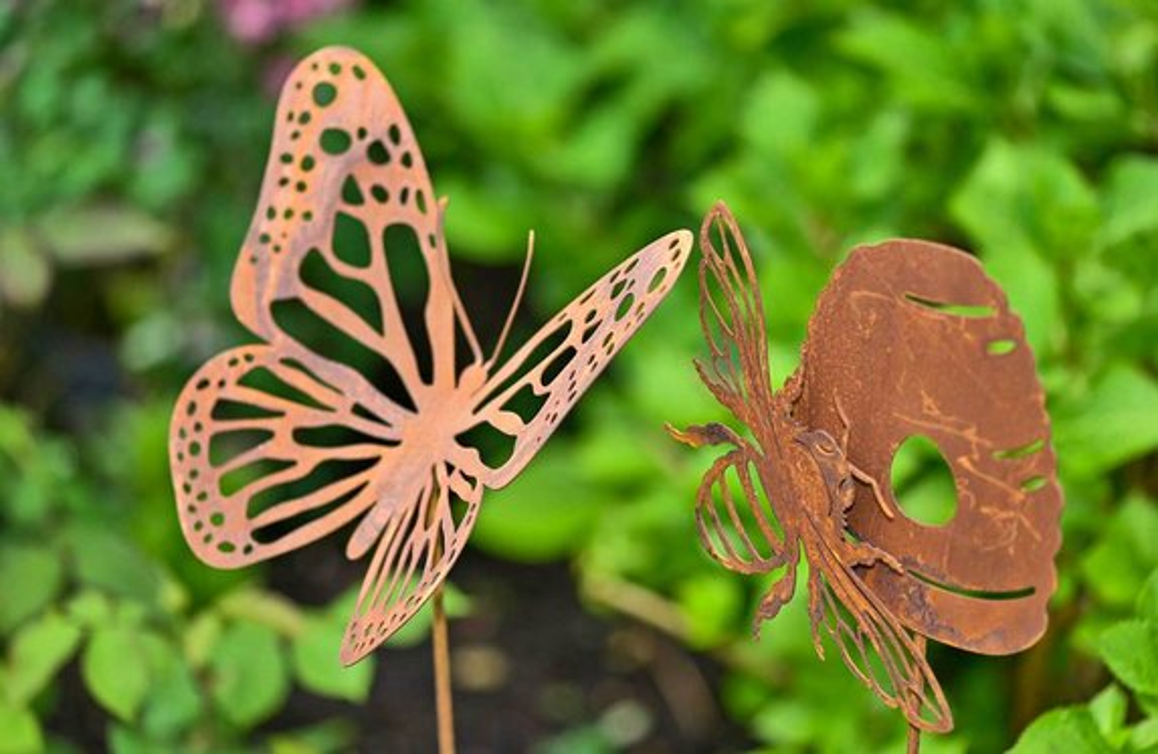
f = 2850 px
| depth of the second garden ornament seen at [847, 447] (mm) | 666 |
